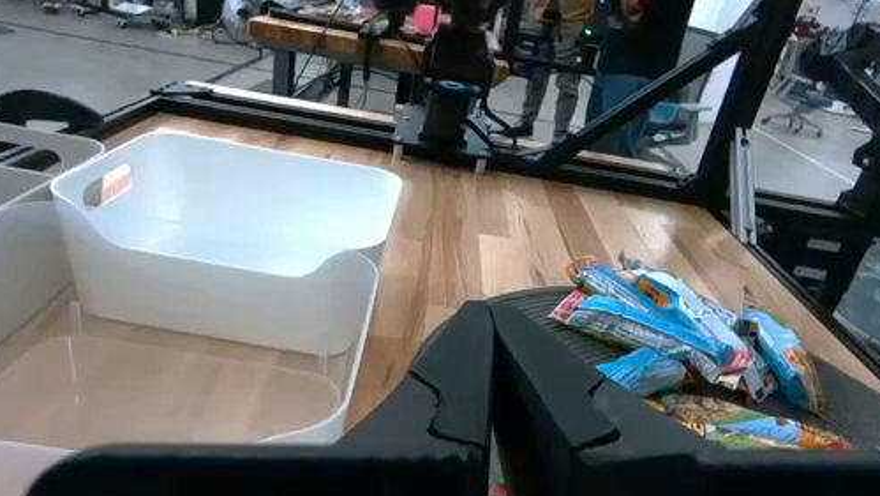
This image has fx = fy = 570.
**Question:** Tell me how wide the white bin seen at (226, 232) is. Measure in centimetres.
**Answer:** 17.3 centimeters

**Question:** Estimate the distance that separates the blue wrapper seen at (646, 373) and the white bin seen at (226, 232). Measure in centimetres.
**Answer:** 33.1 centimeters

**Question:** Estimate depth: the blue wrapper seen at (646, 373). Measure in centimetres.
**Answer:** 37.2 centimeters

